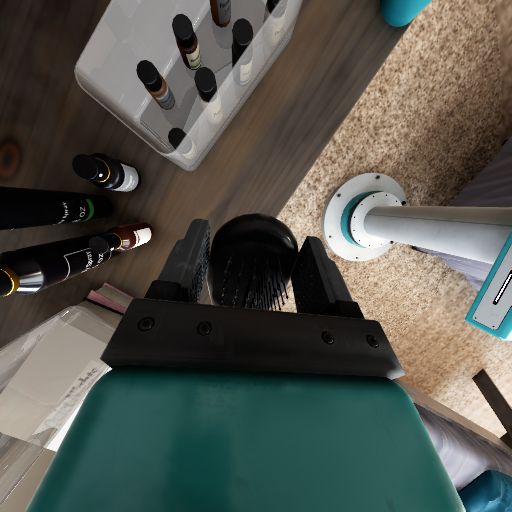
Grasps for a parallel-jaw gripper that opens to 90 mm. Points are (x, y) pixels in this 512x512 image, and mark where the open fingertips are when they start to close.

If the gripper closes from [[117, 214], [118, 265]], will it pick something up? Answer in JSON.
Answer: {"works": true}

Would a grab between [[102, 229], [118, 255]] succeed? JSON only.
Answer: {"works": true}

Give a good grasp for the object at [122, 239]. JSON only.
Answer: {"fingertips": [[109, 222], [126, 256]]}

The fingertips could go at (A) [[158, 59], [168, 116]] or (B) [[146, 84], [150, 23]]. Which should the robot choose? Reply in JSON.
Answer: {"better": "A", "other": "finger_hits_object"}

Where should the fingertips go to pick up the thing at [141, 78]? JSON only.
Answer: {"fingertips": [[145, 100], [172, 77]]}

